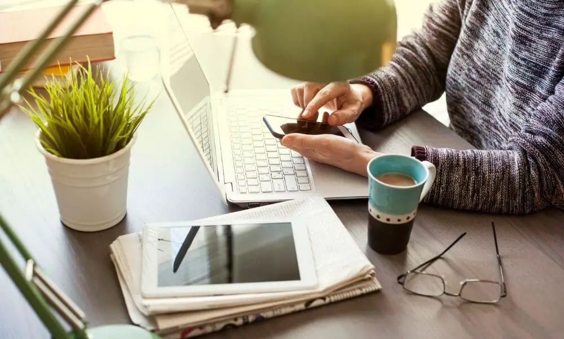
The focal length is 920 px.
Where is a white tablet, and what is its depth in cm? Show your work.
Position in the image: (225, 259)
Edges: (142, 260), (312, 255)
Apparent span = √((312 - 142)² + (260 - 255)²) = 170 px
True span ≈ 22.4 cm
Distance = focal length · true span / apparent span = 920 · 22.4 / 170 = 121.2 cm
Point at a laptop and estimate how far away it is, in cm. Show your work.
Position in the image: (246, 138)
Edges: (163, 70), (366, 197)
Apparent span = √((366 - 163)² + (197 - 70)²) = 239 px
True span ≈ 38.0 cm
Distance = focal length · true span / apparent span = 920 · 38.0 / 239 = 146.3 cm
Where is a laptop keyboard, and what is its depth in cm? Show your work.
Position in the image: (255, 152)
Edges: (199, 109), (311, 190)
Apparent span = √((311 - 199)² + (190 - 109)²) = 138 px
True span ≈ 21.8 cm
Distance = focal length · true span / apparent span = 920 · 21.8 / 138 = 145.3 cm
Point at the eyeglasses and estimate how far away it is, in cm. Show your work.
Position in the image: (466, 286)
Edges: (397, 279), (505, 282)
Apparent span = √((505 - 397)² + (282 - 279)²) = 108 px
True span ≈ 14.2 cm
Distance = focal length · true span / apparent span = 920 · 14.2 / 108 = 121.0 cm
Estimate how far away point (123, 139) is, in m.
1.258
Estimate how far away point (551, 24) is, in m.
1.499
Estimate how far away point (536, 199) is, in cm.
136.1
